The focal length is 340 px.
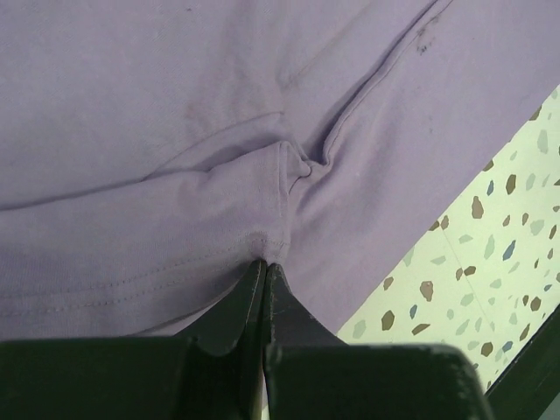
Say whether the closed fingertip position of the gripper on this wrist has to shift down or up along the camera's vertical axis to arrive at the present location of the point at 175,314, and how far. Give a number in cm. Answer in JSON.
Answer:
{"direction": "down", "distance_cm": 2.3}

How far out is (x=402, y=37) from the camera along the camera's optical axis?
0.187 metres

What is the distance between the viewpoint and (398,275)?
237mm

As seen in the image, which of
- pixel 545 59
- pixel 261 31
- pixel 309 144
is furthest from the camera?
pixel 545 59

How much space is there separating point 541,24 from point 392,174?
6.36 inches

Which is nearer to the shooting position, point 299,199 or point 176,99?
point 176,99

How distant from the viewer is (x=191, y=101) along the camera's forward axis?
14.7 cm

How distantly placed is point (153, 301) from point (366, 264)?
11.7cm

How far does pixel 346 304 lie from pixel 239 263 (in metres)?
0.076

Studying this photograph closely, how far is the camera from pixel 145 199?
14.6 cm

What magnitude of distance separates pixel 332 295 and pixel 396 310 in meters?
0.076

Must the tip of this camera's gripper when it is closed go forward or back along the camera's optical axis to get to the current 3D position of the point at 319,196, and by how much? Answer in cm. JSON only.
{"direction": "forward", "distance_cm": 3.1}

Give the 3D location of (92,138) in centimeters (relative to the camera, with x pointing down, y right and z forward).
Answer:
(-3.0, -7.8, 13.6)

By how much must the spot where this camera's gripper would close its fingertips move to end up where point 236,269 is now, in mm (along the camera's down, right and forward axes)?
(3, -15, 16)

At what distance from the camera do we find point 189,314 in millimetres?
161

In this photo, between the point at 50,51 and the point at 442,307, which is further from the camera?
the point at 442,307

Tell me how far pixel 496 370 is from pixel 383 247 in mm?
235

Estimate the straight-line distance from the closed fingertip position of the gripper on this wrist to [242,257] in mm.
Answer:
20

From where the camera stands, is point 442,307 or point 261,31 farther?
point 442,307

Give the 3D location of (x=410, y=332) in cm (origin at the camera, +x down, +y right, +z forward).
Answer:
(9.2, 9.5, 25.9)

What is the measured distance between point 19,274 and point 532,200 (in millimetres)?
349

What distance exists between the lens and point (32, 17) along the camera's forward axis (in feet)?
0.395

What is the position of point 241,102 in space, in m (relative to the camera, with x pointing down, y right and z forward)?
(-0.050, -0.020, 0.155)

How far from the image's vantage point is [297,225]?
0.586ft

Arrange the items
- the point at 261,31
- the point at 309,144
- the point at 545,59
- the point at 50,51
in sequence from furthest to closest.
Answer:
the point at 545,59 → the point at 309,144 → the point at 261,31 → the point at 50,51

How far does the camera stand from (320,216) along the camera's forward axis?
182mm

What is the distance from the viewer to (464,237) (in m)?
0.257
